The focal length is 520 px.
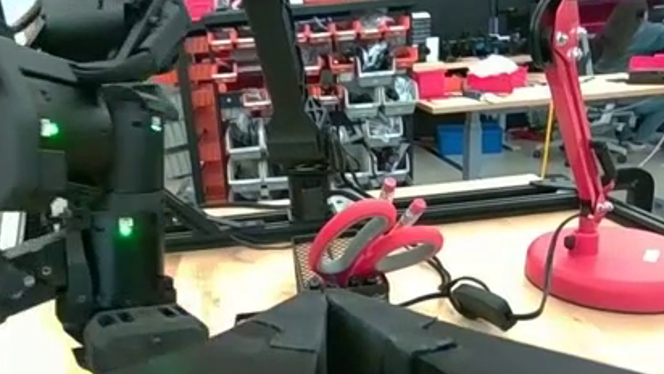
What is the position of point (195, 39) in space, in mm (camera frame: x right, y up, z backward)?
(-618, 662, -2331)

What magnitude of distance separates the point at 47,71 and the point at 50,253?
0.330 ft

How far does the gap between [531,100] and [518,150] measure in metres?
1.703

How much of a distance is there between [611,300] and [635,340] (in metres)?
0.048

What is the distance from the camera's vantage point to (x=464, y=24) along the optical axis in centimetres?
384.9

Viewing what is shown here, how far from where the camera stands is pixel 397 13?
2165 mm

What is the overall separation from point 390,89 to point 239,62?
66.1cm

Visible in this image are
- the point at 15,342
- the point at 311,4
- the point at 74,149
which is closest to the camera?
the point at 74,149

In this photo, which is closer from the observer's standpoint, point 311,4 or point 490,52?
point 311,4

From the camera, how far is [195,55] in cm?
236.1

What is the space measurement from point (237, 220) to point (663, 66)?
233.4 cm

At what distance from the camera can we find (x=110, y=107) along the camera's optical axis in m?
0.282

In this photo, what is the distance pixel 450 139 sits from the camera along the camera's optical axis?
149.44 inches

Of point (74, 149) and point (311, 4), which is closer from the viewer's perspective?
point (74, 149)

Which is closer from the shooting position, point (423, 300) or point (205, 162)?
point (423, 300)

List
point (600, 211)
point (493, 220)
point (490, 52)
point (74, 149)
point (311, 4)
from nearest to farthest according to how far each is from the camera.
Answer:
point (74, 149) < point (600, 211) < point (493, 220) < point (311, 4) < point (490, 52)

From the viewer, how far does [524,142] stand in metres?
3.901

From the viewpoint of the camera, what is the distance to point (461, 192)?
76.4 cm

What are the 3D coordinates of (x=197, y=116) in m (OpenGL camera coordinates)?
(-0.640, 0.330, -2.426)

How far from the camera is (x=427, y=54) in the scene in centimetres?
381.3

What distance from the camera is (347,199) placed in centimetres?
72.1

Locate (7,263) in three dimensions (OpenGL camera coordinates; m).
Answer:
(-0.172, -0.040, -0.255)

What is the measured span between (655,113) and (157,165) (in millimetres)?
3617
